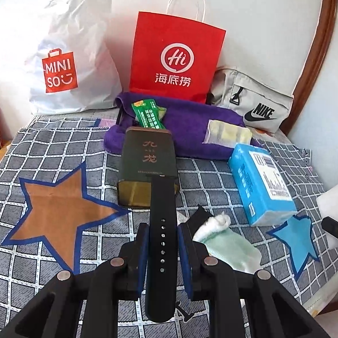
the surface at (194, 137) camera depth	40.0 centimetres
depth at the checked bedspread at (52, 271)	15.2 centimetres
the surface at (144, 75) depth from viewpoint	41.7 centimetres
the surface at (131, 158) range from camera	23.1 centimetres
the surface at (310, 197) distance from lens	36.6 centimetres
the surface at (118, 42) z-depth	41.0 centimetres
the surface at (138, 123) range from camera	39.4 centimetres
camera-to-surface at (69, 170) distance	27.0 centimetres
